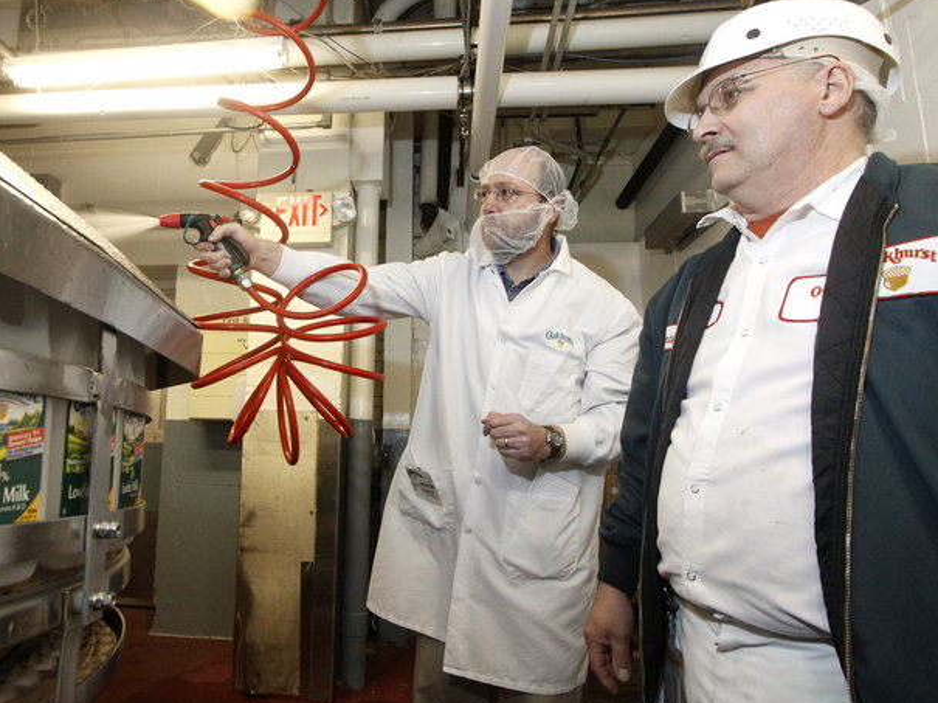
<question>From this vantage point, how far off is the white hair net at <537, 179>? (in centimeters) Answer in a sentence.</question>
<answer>From the lens, the white hair net at <537, 179> is about 141.2cm away.</answer>
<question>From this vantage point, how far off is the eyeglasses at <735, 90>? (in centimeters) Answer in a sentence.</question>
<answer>From the lens, the eyeglasses at <735, 90> is about 93.9cm away.</answer>
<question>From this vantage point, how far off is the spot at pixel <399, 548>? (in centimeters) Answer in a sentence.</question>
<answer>From the lens, the spot at pixel <399, 548> is about 129.9cm away.</answer>
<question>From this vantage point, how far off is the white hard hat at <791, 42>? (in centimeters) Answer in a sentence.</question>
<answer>From the lens, the white hard hat at <791, 42> is about 91.3cm away.</answer>
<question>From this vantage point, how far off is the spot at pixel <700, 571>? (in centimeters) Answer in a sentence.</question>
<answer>From the lens, the spot at pixel <700, 571> is about 84.3cm away.</answer>
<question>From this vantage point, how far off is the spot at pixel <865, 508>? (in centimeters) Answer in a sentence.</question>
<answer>From the lens, the spot at pixel <865, 508> is about 72.9cm away.</answer>
